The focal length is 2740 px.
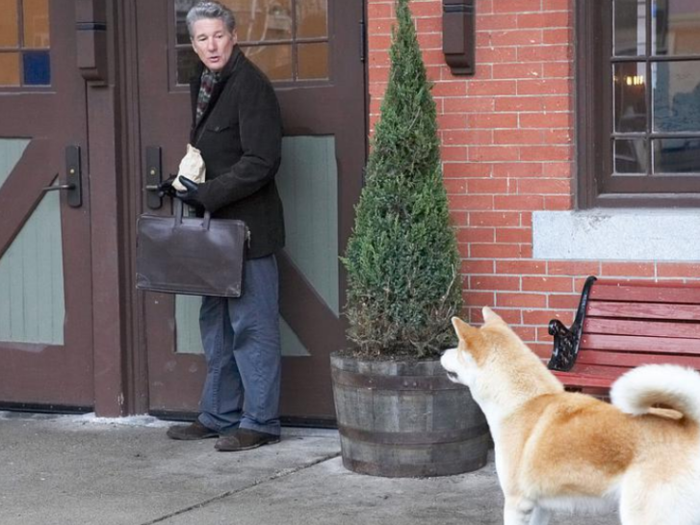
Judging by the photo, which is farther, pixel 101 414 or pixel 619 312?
pixel 101 414

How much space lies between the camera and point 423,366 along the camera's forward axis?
12.4 meters

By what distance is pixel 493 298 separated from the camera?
1340 centimetres

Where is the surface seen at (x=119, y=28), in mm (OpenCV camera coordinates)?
(-1251, -1272, 14947)

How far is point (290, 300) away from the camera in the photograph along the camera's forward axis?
1466 centimetres

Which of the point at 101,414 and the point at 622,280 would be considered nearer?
the point at 622,280

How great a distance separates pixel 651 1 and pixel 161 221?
105 inches

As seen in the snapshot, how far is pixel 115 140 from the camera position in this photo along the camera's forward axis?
1493 centimetres

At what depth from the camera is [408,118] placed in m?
12.5

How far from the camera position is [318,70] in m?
14.3

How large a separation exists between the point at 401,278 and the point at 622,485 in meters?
3.99

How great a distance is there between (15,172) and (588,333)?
4.23 m

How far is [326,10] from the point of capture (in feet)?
46.7

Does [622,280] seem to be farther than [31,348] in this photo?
No

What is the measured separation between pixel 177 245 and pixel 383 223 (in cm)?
143

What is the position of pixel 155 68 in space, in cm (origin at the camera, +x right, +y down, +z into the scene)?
(-105, -105, 1490)

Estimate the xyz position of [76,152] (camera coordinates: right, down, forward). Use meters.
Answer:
(-1.50, -0.60, 15.08)

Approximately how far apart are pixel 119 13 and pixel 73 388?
2.15 metres

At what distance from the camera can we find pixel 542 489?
29.4 ft

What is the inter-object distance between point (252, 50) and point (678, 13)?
2.61 m

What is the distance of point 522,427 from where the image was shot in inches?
360
